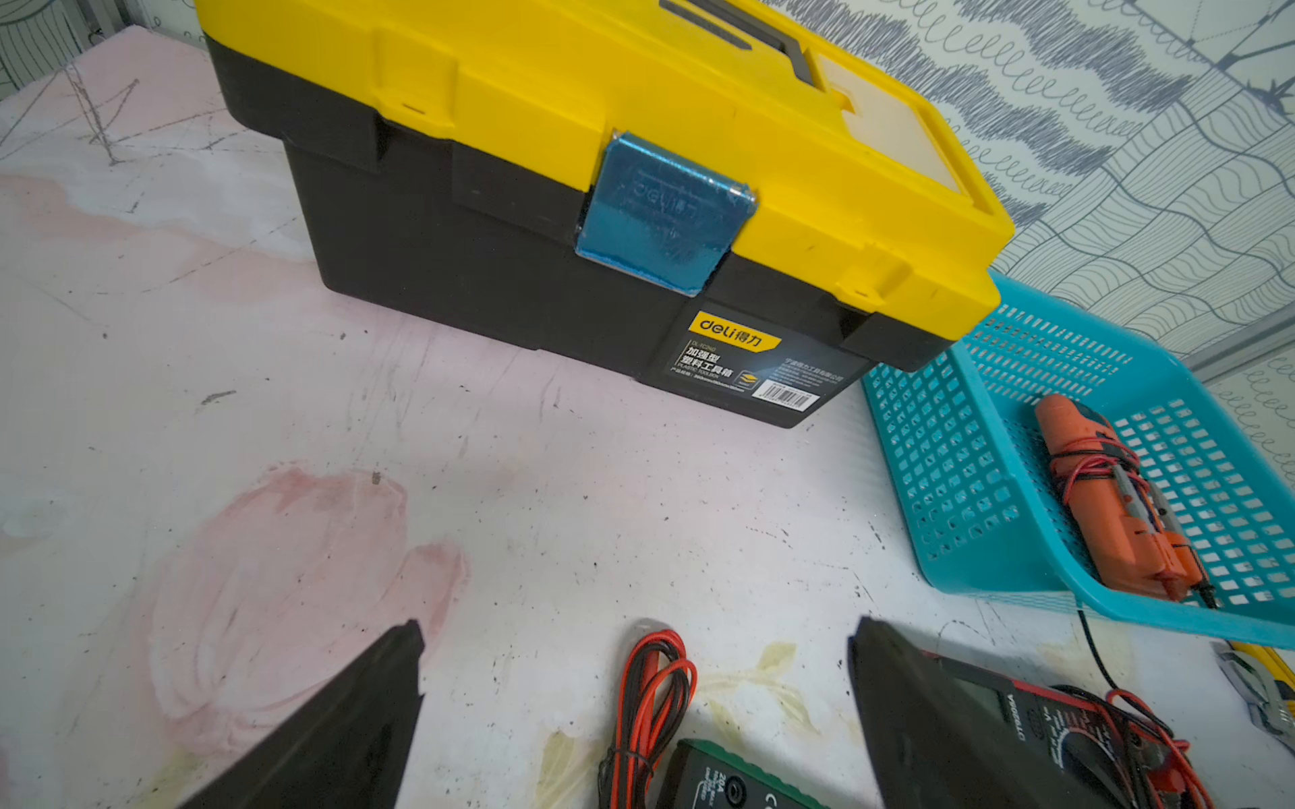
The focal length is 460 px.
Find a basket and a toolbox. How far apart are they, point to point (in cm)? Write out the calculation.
Basket: pixel (995, 534), depth ≈ 26.2 cm
Toolbox: pixel (641, 187), depth ≈ 18.6 cm
Gap across the image ≈ 25.8 cm
Depth gap = 26.2 - 18.6 = 7.6 cm
Straight-line distance = √(gap across the image² + depth gap²) = √(25.8² + 7.6²) = 26.9 cm
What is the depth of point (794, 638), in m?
0.262
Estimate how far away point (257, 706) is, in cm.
17.1
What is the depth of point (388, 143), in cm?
18.7
